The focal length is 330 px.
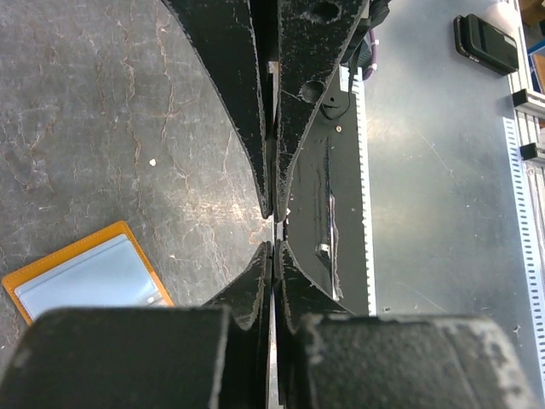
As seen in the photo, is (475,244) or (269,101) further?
(475,244)

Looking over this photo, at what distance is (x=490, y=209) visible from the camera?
566 mm

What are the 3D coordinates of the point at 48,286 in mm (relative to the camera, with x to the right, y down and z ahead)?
(-194, 69, 280)

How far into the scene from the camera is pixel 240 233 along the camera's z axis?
0.372 meters

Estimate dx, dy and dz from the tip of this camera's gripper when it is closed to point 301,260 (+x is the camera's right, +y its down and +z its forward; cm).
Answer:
(3.1, 4.5, 24.8)

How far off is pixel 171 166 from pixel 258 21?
0.280 meters

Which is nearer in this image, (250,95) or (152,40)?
(250,95)

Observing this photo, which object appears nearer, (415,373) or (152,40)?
(415,373)

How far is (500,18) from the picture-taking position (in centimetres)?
67.2

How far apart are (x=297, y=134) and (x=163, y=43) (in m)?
0.322

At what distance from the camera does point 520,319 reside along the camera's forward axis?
0.547 m

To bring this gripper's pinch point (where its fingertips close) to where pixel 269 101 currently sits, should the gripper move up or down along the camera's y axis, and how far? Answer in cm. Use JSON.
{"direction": "up", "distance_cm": 5.9}

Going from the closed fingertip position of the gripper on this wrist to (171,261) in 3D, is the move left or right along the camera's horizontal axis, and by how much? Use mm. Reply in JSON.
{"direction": "left", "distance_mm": 105}

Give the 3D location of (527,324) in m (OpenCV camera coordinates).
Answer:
(0.418, 0.199, 0.552)

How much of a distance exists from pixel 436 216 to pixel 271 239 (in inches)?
10.95

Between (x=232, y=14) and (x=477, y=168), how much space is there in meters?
0.604

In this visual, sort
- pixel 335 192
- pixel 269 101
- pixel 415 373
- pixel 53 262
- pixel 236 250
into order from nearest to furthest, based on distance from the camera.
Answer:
pixel 415 373, pixel 269 101, pixel 53 262, pixel 236 250, pixel 335 192

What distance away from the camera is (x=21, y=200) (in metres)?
0.290

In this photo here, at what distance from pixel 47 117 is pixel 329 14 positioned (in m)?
0.325

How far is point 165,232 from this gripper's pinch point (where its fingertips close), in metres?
0.219

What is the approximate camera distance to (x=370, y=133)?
1.576 ft

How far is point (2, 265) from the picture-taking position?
27.6 centimetres

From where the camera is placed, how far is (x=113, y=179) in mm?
326

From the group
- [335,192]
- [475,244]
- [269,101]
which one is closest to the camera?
[269,101]

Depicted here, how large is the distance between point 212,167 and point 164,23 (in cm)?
17.6

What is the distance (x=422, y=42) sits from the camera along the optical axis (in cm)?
57.3

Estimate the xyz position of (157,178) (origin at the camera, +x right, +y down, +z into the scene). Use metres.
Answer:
(-0.124, -0.028, 0.344)
